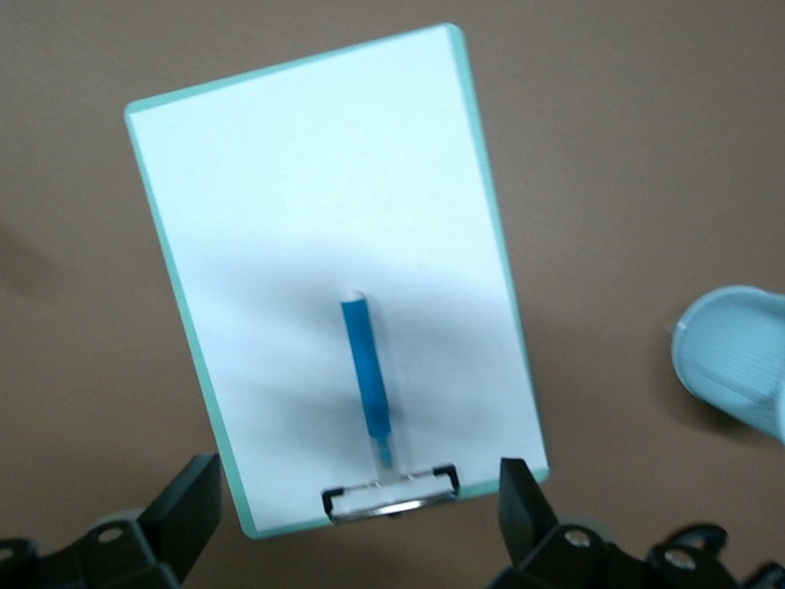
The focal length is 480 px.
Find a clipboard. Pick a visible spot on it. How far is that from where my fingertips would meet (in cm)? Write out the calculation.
Where the fingertips would meet: pixel (364, 469), depth ≈ 16.4 cm
Clipboard: pixel (331, 184), depth ≈ 30.8 cm
Forward = object depth - fingertip depth = 30.8 - 16.4 = 14.4 cm
Right of the fingertips ≈ -3.0 cm
Down from the fingertips ≈ -13.2 cm
Total distance = √(forward² + right² + down²) = √(14.4² + (-3.0)² + (-13.2)²) = 19.8 cm
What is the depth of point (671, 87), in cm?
29.8
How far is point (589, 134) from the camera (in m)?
0.302
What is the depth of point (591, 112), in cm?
30.0
